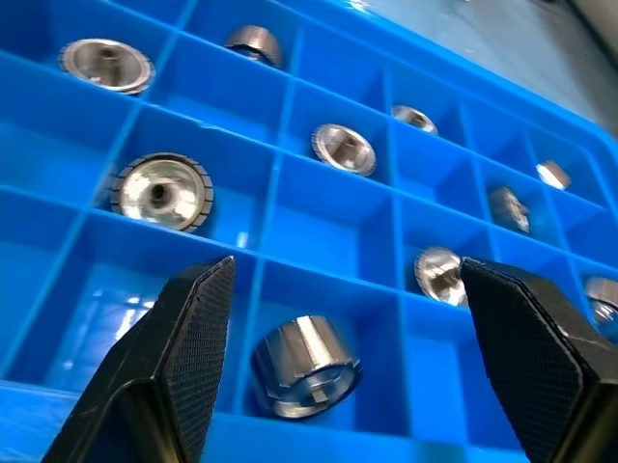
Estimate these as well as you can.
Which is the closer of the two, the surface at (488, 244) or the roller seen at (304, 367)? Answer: That would be the roller seen at (304, 367).
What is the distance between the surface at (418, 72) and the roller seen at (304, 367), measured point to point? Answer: roughly 18 cm
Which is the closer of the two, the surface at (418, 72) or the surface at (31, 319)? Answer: The surface at (31, 319), I think.
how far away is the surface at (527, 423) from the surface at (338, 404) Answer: Close to 8 cm.
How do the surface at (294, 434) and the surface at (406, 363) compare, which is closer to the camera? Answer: The surface at (294, 434) sits closer.
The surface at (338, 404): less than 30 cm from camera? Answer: Yes
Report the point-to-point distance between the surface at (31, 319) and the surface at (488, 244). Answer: That's roughly 18 cm.
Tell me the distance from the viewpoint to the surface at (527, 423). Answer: The depth is 7 cm.
